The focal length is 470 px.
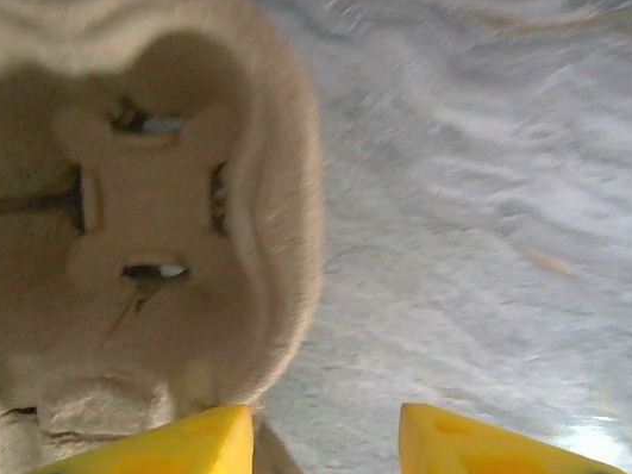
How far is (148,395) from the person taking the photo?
11.3cm

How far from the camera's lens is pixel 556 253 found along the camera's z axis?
16.0 cm

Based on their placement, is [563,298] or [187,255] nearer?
[187,255]

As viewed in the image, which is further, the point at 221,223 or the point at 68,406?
the point at 221,223

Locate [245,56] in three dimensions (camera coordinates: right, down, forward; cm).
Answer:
(-1.5, -3.8, 10.1)

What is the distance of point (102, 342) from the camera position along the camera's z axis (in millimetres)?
121

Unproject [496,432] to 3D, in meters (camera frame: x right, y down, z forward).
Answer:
(0.029, 0.032, 0.074)

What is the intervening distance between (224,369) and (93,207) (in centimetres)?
6.5

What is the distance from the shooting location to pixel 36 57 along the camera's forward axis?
108mm

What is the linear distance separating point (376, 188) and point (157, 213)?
72 millimetres

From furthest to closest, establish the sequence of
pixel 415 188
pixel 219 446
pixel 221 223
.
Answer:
pixel 415 188, pixel 221 223, pixel 219 446

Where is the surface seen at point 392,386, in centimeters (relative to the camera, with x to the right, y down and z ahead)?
(2.8, 5.5, 17.0)

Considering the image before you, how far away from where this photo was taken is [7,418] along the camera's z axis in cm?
11.8

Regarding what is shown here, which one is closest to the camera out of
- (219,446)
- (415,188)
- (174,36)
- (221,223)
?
(219,446)

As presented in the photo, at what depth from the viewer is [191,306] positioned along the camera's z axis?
0.420 ft

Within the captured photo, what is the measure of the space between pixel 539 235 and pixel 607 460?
3.51 inches

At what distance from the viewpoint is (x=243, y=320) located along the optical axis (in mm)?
117

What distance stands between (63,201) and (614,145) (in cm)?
17.7

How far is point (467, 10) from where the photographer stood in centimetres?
15.3

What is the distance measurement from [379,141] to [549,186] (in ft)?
0.196

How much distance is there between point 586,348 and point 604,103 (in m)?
0.084

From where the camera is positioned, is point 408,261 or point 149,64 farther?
point 408,261

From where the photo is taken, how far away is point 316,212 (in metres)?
0.108
